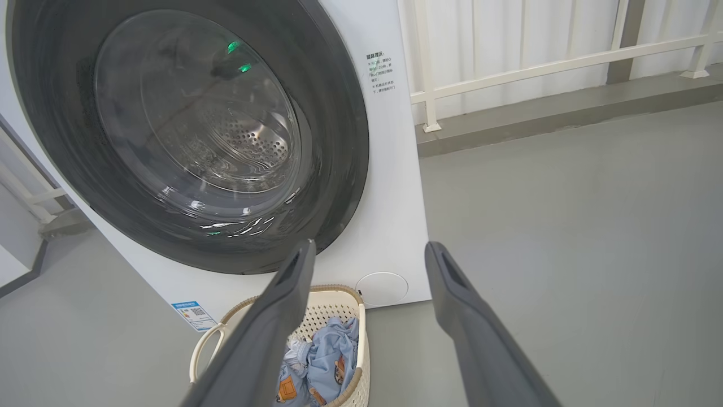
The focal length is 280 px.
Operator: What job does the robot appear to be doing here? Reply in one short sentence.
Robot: It seems to be handling laundry at a front-loading washing machine.
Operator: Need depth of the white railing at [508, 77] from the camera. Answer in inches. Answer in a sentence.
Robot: Judging by eye, the white railing at [508, 77] is 43.3 inches from the camera.
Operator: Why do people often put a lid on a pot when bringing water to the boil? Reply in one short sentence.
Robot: The lid traps heat, so the water boils faster and less energy is used.
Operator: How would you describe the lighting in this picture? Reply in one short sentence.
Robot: The scene is evenly and brightly lit, with some reflections on the dark round glass.
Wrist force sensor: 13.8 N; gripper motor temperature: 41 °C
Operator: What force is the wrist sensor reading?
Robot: 13.8 N
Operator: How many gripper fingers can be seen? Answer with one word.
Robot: Two
